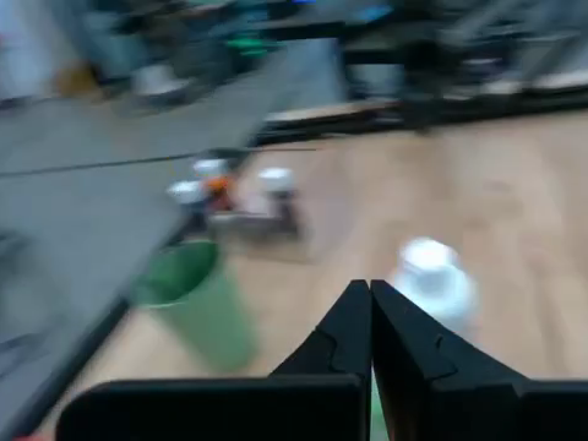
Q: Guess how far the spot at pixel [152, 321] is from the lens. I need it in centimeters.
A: I'd say 51.4 centimeters.
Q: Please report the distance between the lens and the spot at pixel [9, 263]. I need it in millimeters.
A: Approximately 2552 millimeters.
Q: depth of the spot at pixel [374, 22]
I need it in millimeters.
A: I'd say 1167 millimeters.
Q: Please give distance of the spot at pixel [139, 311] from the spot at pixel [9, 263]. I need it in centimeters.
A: 253.0 centimeters
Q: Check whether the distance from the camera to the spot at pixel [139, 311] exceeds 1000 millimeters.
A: No.
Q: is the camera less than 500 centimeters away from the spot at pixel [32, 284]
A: Yes.
